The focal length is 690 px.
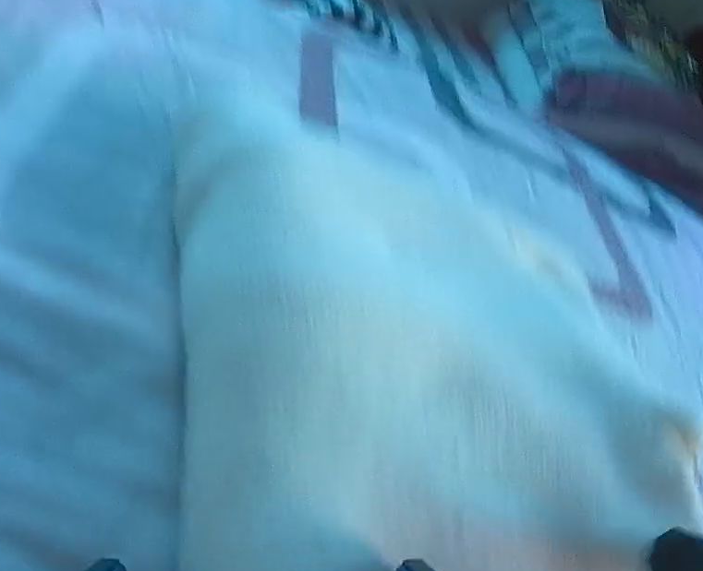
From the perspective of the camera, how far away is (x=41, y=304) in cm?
20.1

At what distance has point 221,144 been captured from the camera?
9.62 inches

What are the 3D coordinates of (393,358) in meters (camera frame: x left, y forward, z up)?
(-0.012, 0.189, -0.020)

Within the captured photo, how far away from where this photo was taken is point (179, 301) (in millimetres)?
232

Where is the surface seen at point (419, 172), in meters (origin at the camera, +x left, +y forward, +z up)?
(-0.042, 0.411, 0.069)

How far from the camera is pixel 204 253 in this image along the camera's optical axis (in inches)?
8.02

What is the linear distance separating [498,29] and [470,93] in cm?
142.6

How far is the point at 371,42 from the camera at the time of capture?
559mm

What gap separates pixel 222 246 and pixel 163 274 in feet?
0.157

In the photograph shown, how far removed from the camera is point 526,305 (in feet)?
0.836

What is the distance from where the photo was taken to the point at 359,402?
6.81 inches

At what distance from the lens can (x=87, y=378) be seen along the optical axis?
7.44 inches

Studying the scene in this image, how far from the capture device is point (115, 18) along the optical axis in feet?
1.284

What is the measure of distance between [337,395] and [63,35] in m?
0.291

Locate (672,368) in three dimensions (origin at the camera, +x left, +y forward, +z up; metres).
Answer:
(-0.199, 0.389, -0.043)

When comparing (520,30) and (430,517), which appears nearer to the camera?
(430,517)

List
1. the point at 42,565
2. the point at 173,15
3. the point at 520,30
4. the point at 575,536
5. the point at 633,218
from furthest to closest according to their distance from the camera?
the point at 520,30 → the point at 633,218 → the point at 173,15 → the point at 575,536 → the point at 42,565

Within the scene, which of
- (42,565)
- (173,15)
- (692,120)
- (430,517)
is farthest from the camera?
(692,120)

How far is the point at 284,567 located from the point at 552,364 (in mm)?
134

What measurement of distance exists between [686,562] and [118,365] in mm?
179

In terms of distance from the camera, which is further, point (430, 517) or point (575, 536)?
point (575, 536)

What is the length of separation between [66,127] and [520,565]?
25.0 cm

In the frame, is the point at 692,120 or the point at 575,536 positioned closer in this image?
the point at 575,536
